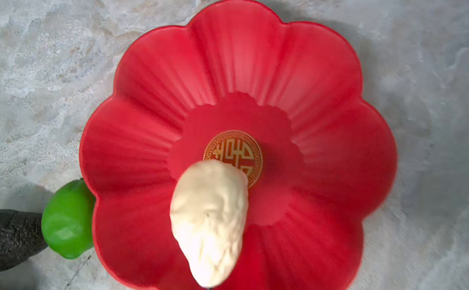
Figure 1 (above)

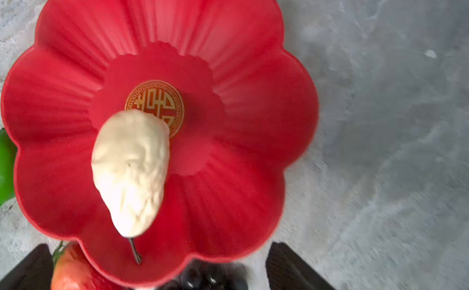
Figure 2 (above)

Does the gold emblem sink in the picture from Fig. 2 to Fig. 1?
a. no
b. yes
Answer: b. yes
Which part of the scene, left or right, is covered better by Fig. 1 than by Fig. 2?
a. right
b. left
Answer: b. left
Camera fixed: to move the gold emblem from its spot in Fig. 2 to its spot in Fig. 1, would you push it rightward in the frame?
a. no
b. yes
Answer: b. yes
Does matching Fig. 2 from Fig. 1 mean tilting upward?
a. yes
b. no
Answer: b. no
